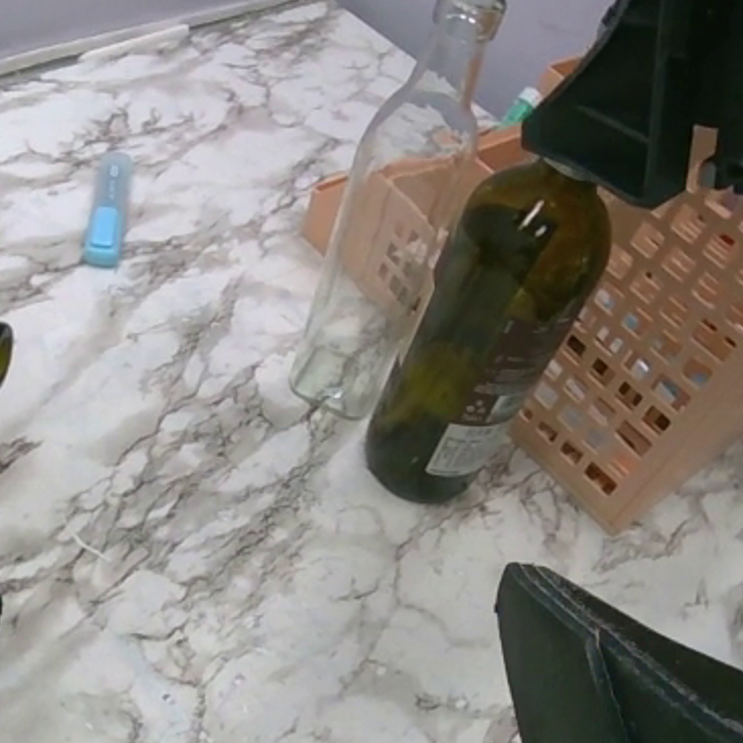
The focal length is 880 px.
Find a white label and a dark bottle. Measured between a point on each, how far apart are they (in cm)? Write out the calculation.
White label: pixel (467, 447), depth ≈ 48.8 cm
Dark bottle: pixel (522, 260), depth ≈ 39.5 cm
Gap in the image plane ≈ 8.1 cm
Depth gap = 48.8 - 39.5 = 9.3 cm
Distance = √(gap in the image plane² + depth gap²) = √(8.1² + 9.3²) = 12.3 cm
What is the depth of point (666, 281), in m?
0.450
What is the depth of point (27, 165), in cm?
65.5
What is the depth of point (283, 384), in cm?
57.6
